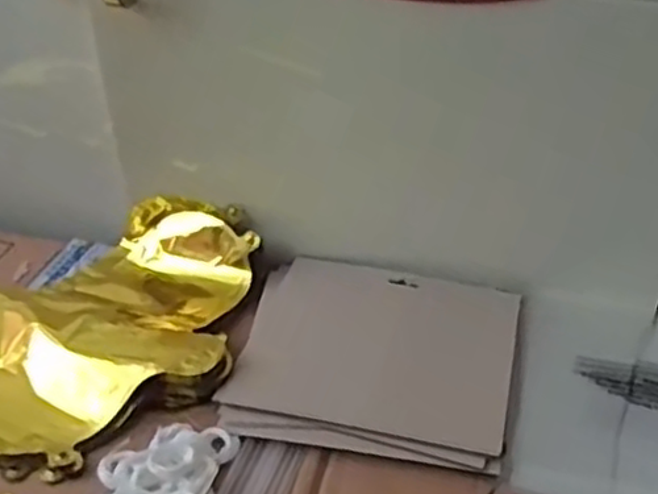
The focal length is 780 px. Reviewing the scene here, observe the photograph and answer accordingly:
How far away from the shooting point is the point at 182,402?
575 millimetres

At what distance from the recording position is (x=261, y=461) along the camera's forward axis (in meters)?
0.535

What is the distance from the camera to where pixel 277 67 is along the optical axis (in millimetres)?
663

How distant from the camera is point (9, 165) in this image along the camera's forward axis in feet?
3.256

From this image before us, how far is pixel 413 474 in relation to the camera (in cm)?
52.6

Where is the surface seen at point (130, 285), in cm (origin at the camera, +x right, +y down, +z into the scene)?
(-16.3, 3.2, 68.9)

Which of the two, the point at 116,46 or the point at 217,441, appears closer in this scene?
the point at 217,441

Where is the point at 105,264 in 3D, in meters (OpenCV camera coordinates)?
(-0.185, 0.014, 0.698)

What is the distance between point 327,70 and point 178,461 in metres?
0.336

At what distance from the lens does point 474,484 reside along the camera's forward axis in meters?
0.517

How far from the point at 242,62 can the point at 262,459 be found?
0.315 metres

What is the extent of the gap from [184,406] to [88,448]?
66 mm

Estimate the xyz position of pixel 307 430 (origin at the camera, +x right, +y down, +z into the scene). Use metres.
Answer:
(-0.014, 0.128, 0.559)

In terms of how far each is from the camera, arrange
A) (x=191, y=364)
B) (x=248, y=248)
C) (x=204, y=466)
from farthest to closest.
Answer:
1. (x=248, y=248)
2. (x=191, y=364)
3. (x=204, y=466)

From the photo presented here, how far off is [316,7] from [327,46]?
3.4cm

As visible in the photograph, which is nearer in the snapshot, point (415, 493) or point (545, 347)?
point (415, 493)

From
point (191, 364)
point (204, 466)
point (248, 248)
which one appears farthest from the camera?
point (248, 248)

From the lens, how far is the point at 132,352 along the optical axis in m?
0.587

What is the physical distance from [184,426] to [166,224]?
21.3 cm

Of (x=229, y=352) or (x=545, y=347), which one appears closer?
(x=229, y=352)

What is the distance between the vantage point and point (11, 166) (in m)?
0.992

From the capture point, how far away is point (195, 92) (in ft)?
2.156

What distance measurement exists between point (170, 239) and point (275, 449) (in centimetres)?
24.0
